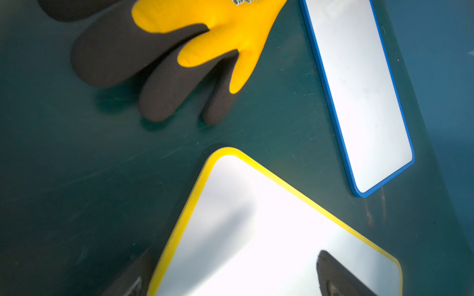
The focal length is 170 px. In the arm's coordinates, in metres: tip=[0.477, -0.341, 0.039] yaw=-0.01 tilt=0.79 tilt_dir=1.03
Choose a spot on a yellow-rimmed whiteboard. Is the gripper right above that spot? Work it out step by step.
Yellow-rimmed whiteboard: pixel (250, 235)
Going straight down, the gripper lands at: (219, 238)
Error right in the picture ≈ 0.026 m
Error up in the picture ≈ -0.002 m
Picture right, in the arm's axes = (cos(yaw), sin(yaw)) = (cos(-0.01), sin(-0.01)) = (1.000, -0.010)
Picture up, in the arm's axes = (-sin(yaw), cos(yaw)) = (0.010, 1.000)
Move = error right × picture right + error up × picture up = 0.026 × (1.000, -0.010) + (-0.002) × (0.010, 1.000) = (0.026, -0.002) m
Target = tip + move = (0.477, -0.341) + (0.026, -0.002) = (0.503, -0.343) m
Distance to move = √(0.026² + (-0.002)²) = 0.026 m
Lined up (within 0.02 m)? 0.026 ≥ 0.02, so no
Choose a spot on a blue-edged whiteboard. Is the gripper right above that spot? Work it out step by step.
Blue-edged whiteboard: pixel (376, 146)
Going straight down, the gripper lands at: (219, 238)
Error right in the picture ≈ 0.230 m
Error up in the picture ≈ 0.086 m
Picture right, in the arm's axes = (cos(yaw), sin(yaw)) = (cos(-0.01), sin(-0.01)) = (1.000, -0.010)
Picture up, in the arm's axes = (-sin(yaw), cos(yaw)) = (0.010, 1.000)
Move = error right × picture right + error up × picture up = 0.230 × (1.000, -0.010) + 0.086 × (0.010, 1.000) = (0.231, 0.084) m
Target = tip + move = (0.477, -0.341) + (0.231, 0.084) = (0.708, -0.257) m
Distance to move = √(0.231² + 0.084²) = 0.246 m
Lined up (within 0.02 m)? 0.246 ≥ 0.02, so no
